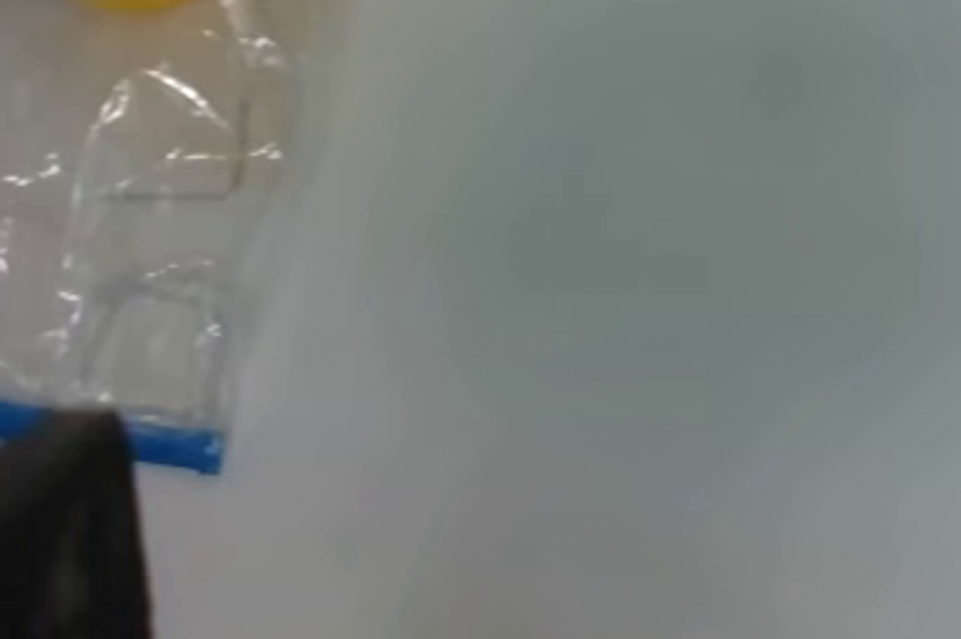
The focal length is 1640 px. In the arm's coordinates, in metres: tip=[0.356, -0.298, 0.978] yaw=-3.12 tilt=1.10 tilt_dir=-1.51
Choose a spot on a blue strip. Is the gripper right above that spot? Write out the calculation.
Blue strip: at (181, 449)
Going straight down, the gripper lands: below the image
Offset right in the image ≈ -0.151 m
Offset up in the image ≈ 0.147 m
Image right, in the arm's axes = (cos(yaw), sin(yaw)) = (cos(-3.12), sin(-3.12)) = (-1.000, -0.022)
Image up, in the arm's axes = (-sin(yaw), cos(yaw)) = (0.022, -1.000)
Move = offset right × image right + offset up × image up = -0.151 × (-1.000, -0.022) + 0.147 × (0.022, -1.000) = (0.154, -0.144) m
Goal = tip + move = (0.356, -0.298) + (0.154, -0.144) = (0.510, -0.442) m
Distance to move = √(0.154² + (-0.144)²) = 0.211 m
Lined up (within 0.02 m)? 0.211 ≥ 0.02, so no
